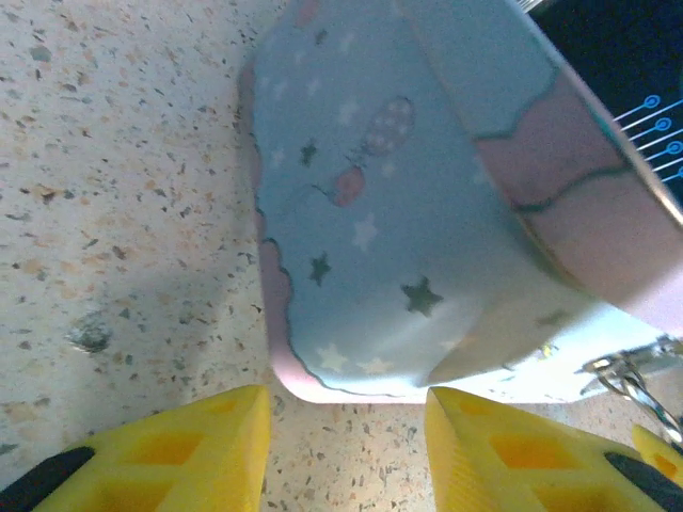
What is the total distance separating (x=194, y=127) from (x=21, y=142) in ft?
0.15

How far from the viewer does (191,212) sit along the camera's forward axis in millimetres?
117

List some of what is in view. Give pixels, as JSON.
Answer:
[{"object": "pale tin", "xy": [395, 235]}]

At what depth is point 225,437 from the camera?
0.07m

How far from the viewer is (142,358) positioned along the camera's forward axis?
0.310 feet

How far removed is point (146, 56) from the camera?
0.409 ft

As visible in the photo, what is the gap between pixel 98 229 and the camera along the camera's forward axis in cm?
9.8

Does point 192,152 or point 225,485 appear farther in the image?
point 192,152

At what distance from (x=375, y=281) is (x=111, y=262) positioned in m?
0.06

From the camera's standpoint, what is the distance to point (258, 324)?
119 mm

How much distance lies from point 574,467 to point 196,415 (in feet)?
0.20

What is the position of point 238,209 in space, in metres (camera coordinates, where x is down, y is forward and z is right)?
(-0.014, 0.128, -0.032)

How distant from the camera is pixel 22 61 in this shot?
0.325ft

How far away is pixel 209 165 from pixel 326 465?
3.72 inches

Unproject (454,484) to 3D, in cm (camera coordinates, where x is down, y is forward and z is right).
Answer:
(3.9, 7.0, 1.9)

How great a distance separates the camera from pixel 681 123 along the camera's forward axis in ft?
1.84

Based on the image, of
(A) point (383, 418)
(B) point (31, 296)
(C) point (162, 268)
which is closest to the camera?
(B) point (31, 296)

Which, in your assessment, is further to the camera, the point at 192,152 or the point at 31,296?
the point at 192,152
